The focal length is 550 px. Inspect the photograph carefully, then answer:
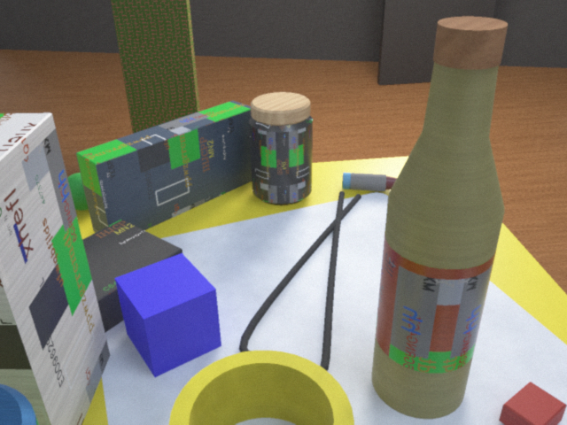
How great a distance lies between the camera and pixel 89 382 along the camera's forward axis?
0.352 metres

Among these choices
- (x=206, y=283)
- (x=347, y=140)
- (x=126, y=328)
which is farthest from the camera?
(x=347, y=140)

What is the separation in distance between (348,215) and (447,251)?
0.913 feet

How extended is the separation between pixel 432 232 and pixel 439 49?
0.289 ft

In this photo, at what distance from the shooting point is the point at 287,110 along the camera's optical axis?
0.524 m

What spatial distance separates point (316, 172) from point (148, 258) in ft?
0.875

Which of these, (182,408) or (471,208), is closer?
(471,208)

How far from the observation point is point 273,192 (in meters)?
0.564

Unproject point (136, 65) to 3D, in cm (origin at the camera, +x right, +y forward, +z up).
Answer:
(-52.6, 193.9, 52.6)

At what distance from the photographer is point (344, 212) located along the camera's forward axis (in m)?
0.551

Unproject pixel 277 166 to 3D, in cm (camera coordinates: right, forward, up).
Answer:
(-0.6, 54.7, 4.7)

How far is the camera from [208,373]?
31.3 cm

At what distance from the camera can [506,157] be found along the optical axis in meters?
2.452

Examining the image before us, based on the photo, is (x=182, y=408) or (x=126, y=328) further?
(x=126, y=328)

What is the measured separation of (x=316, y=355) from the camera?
390mm

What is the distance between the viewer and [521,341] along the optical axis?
1.316 ft

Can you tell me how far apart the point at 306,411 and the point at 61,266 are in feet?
0.548
